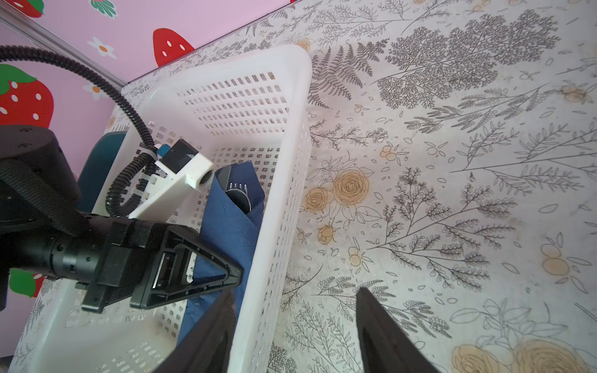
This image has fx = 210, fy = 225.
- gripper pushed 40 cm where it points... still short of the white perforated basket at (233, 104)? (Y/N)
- N
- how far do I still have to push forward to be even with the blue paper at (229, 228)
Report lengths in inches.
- Close to 4 in.
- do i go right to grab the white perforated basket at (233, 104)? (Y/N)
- N
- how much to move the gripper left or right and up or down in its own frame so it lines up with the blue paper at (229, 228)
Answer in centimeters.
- It's 6 cm to the left and 4 cm down.
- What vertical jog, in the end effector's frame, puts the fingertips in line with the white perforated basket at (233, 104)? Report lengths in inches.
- You'd move 2 in up.
